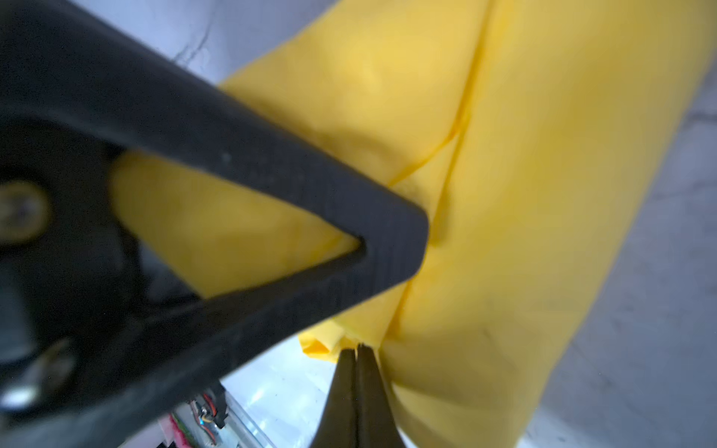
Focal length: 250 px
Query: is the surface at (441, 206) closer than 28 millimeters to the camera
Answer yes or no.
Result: No.
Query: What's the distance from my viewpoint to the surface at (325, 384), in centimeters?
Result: Its depth is about 13.9 centimeters.
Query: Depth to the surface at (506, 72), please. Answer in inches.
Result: Estimated at 2.0 inches.
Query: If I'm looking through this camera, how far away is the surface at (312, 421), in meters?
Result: Roughly 0.162 meters.
